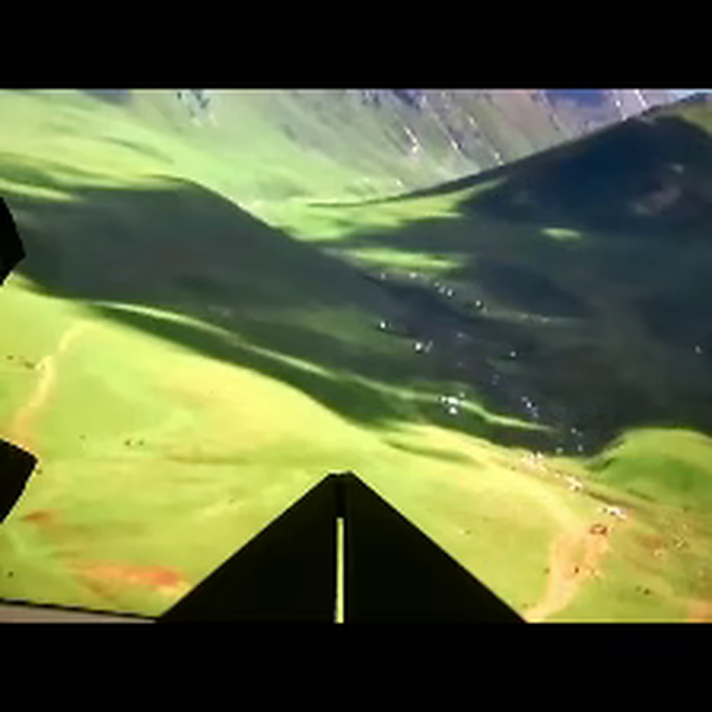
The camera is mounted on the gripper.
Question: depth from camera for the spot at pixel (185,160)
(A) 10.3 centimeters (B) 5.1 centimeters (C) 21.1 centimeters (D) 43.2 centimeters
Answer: D

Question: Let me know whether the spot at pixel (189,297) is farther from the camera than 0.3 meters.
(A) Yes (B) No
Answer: A

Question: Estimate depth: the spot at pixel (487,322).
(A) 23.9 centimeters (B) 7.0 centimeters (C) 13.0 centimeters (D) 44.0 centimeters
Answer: D

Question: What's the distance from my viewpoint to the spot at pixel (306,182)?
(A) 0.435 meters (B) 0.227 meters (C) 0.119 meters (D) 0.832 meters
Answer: A

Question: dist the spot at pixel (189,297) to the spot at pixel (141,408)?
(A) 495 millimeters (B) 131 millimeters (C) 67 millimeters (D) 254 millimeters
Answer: C

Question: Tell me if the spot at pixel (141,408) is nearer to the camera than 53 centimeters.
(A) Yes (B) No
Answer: A

